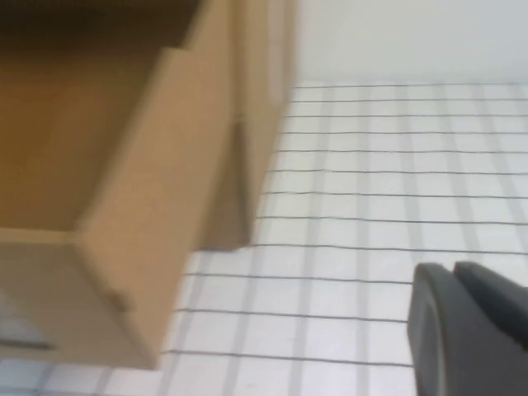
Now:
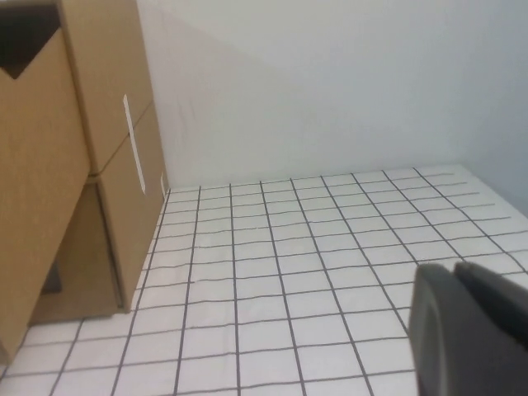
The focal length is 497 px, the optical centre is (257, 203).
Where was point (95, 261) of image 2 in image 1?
[222, 199]
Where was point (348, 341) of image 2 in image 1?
hidden
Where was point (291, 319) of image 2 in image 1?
hidden
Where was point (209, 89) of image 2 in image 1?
out of view
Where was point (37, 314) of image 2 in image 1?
hidden
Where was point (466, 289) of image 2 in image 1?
on the gripper
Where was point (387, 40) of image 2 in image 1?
out of view
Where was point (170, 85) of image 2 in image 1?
out of view
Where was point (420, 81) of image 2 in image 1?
out of view
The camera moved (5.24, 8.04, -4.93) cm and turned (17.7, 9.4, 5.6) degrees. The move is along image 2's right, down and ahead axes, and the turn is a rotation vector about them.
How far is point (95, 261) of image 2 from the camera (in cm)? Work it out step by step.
In image 1: (222, 199)
Lens distortion: small
With the camera's turn undone = (222, 199) rotated by (-17.7, -9.4, -5.6) degrees = (142, 367)
Shift in y = 367 - 261 = 106 px
Pixels from centre = 367 - 203 = 164 px
Depth = (focal length × move down - pixels from centre × move ahead) / shift = (497 × 8.04 - 164 × (-4.93)) / 106 = (3995.88 - (-808.52)) / 106 = 4804.4 / 106 = 45.3 cm
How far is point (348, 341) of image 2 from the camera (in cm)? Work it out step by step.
In image 1: hidden, so can't triangulate
Estimated depth ≈ 41.3 cm
